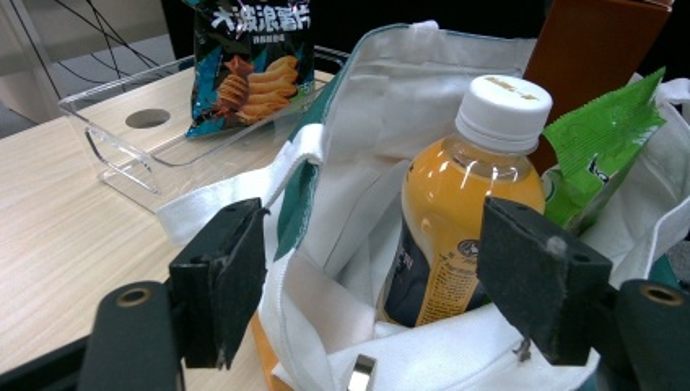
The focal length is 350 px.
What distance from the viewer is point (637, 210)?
0.228 metres

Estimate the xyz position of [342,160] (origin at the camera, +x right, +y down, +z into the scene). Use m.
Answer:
(-0.002, -0.031, 0.307)

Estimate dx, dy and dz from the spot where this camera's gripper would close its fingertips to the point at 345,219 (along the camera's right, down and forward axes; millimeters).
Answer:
(-9, 12, 180)

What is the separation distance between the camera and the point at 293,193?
0.175 metres

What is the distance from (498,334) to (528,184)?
0.243 feet

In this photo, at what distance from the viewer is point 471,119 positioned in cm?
12.8

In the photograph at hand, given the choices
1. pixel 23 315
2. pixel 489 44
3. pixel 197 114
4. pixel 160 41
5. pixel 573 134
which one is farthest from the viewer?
pixel 160 41

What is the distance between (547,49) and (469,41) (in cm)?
11.1

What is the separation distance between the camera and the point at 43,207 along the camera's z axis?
0.990 ft

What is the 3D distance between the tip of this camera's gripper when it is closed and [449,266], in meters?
0.060

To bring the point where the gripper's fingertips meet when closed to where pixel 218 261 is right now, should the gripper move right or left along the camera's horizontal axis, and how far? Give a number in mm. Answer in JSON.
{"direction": "left", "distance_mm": 34}

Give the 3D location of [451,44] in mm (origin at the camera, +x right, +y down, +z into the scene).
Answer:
(86, -123, 286)

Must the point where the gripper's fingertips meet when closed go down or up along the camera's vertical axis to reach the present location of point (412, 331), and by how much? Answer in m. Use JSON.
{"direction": "down", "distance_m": 0.058}

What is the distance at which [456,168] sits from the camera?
13.9cm

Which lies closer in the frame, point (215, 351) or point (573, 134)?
point (215, 351)

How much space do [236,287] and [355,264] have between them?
7.60 inches

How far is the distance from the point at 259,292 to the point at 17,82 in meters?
1.900

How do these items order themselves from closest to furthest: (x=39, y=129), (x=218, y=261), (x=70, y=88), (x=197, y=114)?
(x=218, y=261) < (x=197, y=114) < (x=39, y=129) < (x=70, y=88)

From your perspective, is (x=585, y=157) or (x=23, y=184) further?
(x=23, y=184)

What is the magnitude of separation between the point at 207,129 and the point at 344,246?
0.206 m

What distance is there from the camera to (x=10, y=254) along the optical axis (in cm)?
26.2

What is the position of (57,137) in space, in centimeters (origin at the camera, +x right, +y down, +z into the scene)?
(-31.5, -6.4, 38.4)

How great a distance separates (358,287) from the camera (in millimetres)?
250

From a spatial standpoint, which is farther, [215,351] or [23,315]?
[23,315]

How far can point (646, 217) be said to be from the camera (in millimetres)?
220

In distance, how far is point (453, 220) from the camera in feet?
0.461

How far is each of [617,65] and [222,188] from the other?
20.7 centimetres
